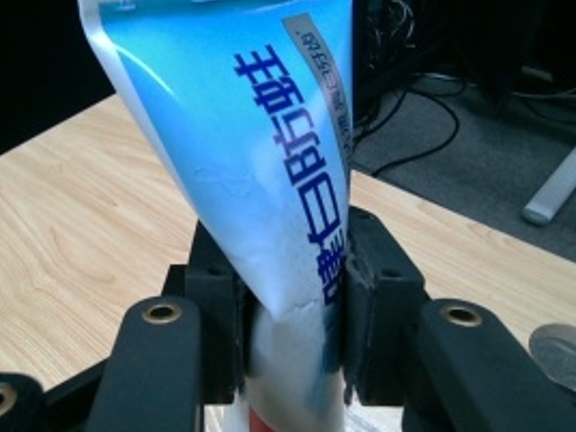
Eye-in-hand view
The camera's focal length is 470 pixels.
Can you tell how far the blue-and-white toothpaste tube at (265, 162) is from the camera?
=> Around 7.1 cm.
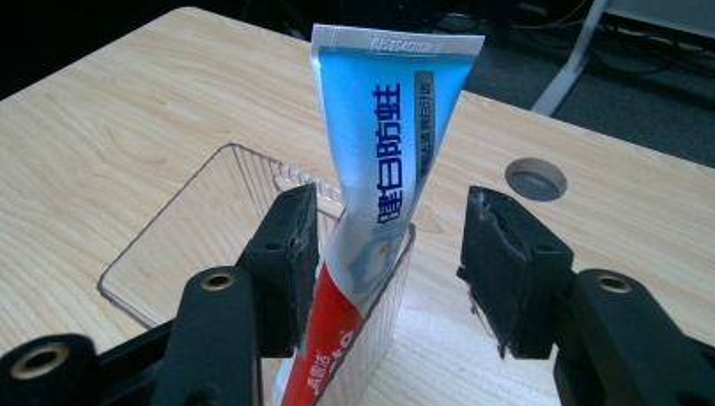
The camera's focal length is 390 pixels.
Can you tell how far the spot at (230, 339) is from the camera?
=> Around 5.6 cm.
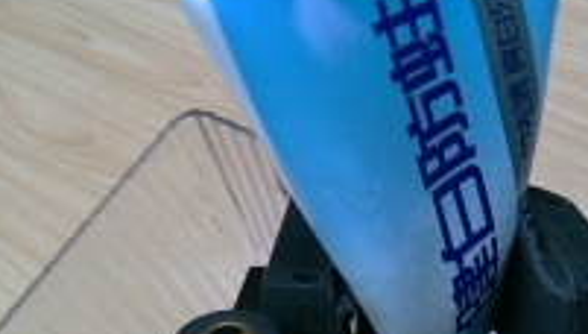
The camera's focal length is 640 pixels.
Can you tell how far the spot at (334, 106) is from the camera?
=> Around 6.7 cm.
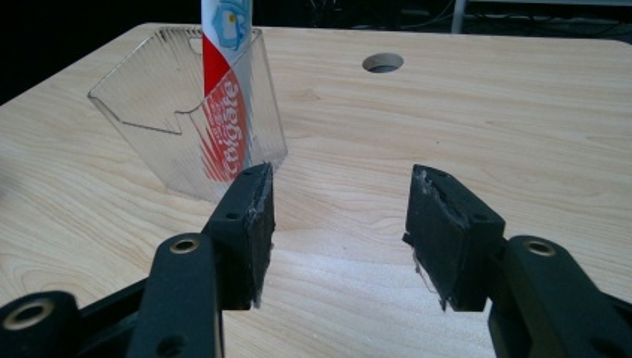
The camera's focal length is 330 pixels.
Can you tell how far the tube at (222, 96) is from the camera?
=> Around 21.0 cm.
